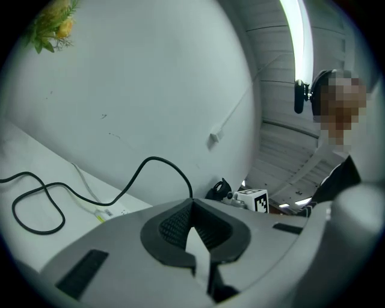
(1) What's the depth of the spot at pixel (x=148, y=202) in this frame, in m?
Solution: 0.484 meters.
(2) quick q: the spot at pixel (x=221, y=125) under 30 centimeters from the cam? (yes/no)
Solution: No.
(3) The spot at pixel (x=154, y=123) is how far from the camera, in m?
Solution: 0.375 meters.
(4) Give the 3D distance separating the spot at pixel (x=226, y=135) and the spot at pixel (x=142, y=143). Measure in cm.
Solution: 65.9 centimeters.
